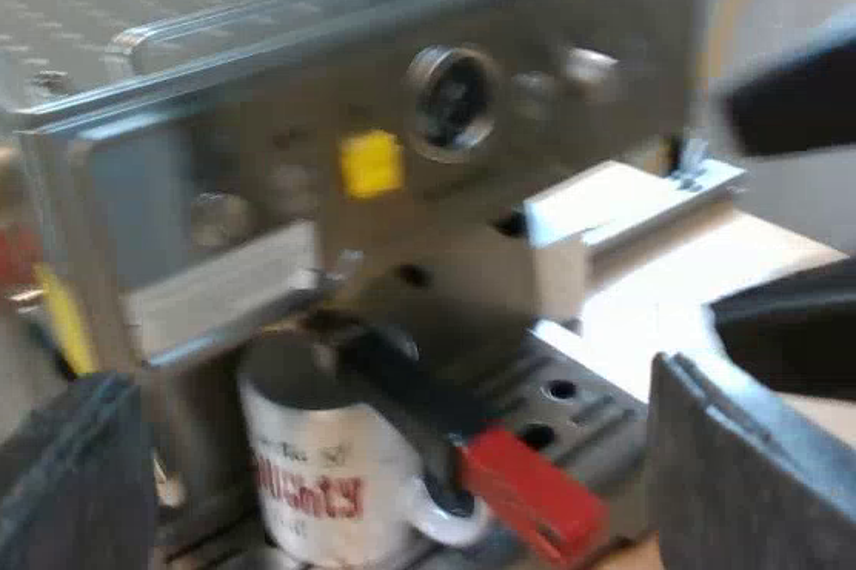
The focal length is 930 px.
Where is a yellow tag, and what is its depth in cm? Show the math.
Location: (371, 160)
Edges: (368, 130), (375, 196)
Apparent span = √((375 − 368)² + (196 − 130)²) = 66 px
Actual span ≈ 2.5 cm
Depth = focal length × actual span ÷ apparent span = 930 × 2.5 ÷ 66 = 35.2 cm
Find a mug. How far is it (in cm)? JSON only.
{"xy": [317, 478], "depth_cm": 42.5}
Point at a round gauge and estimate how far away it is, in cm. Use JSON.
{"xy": [453, 100], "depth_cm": 35.0}
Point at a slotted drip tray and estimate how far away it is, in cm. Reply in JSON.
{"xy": [571, 393], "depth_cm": 55.8}
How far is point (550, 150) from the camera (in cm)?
39.3
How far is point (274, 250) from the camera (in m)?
0.321
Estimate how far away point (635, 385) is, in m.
0.552
